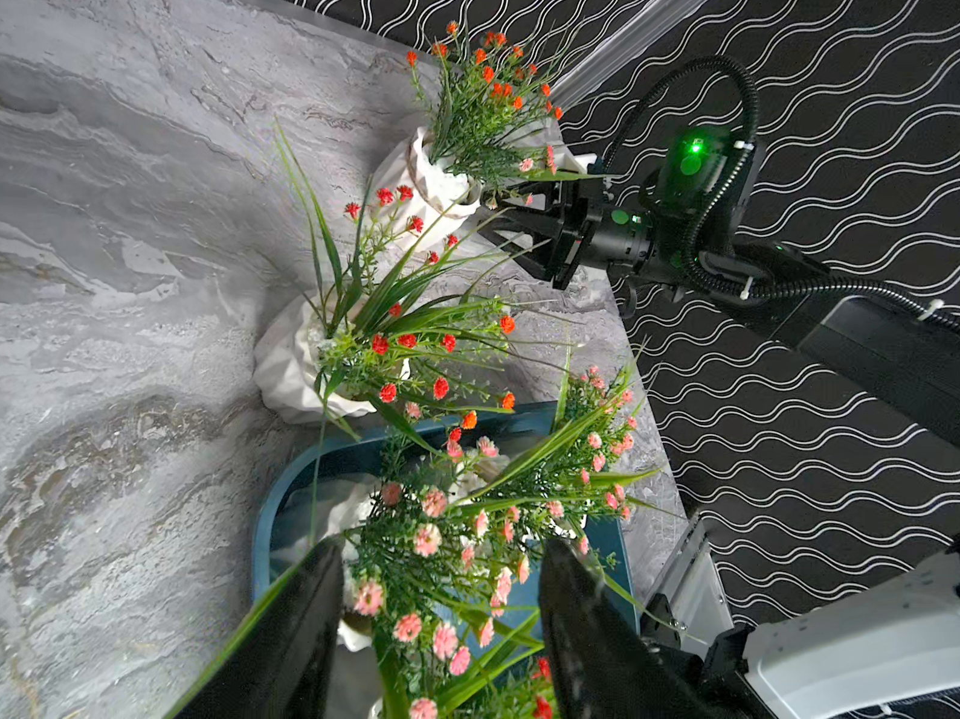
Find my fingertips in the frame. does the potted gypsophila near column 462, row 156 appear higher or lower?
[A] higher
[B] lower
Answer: [A]
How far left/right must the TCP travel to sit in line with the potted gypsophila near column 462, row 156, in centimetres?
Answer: right 1.5 centimetres
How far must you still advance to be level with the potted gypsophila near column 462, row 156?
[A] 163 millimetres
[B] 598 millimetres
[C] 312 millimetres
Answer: [C]
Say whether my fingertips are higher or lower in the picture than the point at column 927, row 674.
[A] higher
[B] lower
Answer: [A]
